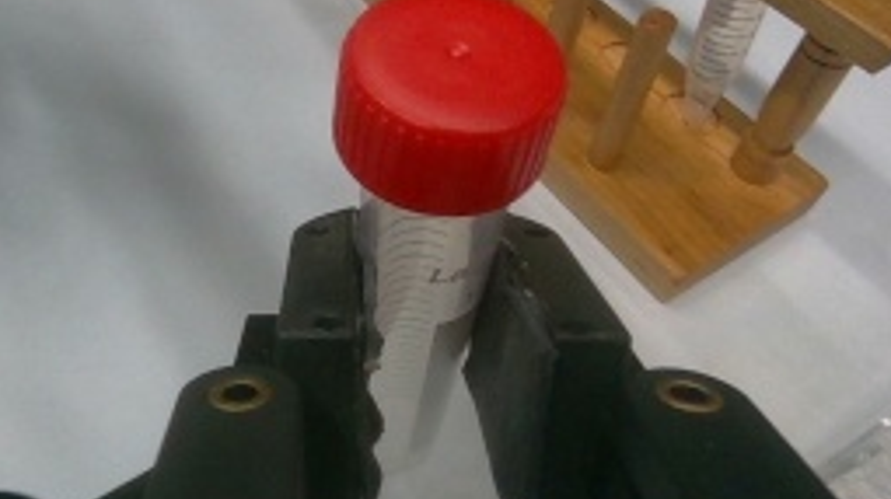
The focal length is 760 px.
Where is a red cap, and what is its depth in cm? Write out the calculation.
Pixel: (452, 88)
Edges: (340, 79), (552, 122)
Apparent span = √((552 - 340)² + (122 - 79)²) = 216 px
Real span ≈ 1.9 cm
Distance from the camera = focal length × real span / apparent span = 760 × 1.9 / 216 = 6.7 cm
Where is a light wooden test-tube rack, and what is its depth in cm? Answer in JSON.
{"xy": [683, 193], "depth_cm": 23.4}
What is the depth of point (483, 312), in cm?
9.5
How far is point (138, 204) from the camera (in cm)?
25.2
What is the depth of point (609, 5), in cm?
31.2
